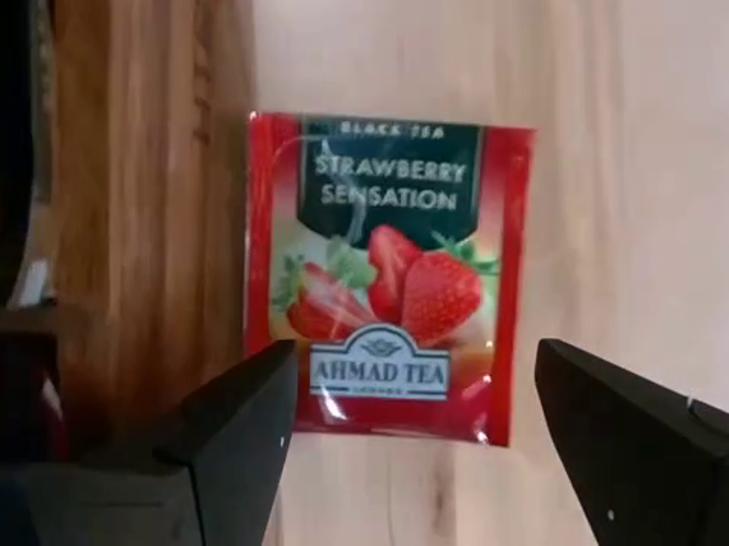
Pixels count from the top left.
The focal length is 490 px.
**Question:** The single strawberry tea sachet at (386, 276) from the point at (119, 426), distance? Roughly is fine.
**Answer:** They're about 6 centimeters apart.

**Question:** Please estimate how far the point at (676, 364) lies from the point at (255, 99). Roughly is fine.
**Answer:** 13 centimeters or so.

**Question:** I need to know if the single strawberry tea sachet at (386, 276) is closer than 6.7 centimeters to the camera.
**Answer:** no

